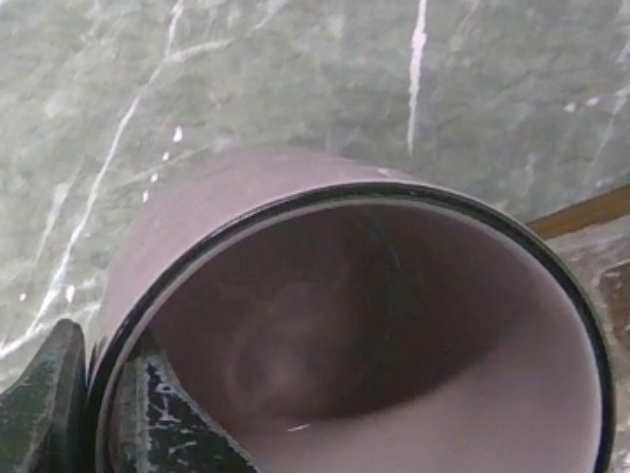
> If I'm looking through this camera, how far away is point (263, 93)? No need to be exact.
~335 mm
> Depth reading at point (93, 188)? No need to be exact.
~313 mm
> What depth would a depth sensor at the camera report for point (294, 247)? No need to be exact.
~199 mm
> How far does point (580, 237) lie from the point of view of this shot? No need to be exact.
~247 mm
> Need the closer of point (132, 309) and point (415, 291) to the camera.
Point (132, 309)
